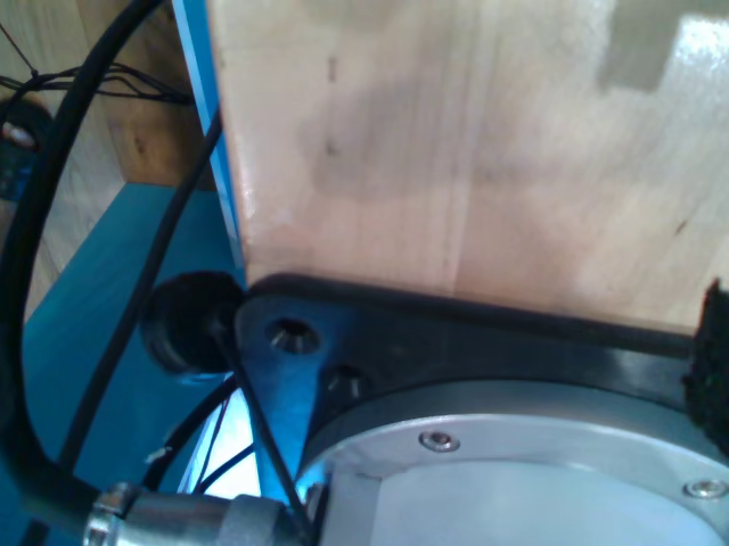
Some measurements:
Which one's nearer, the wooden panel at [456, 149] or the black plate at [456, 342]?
the wooden panel
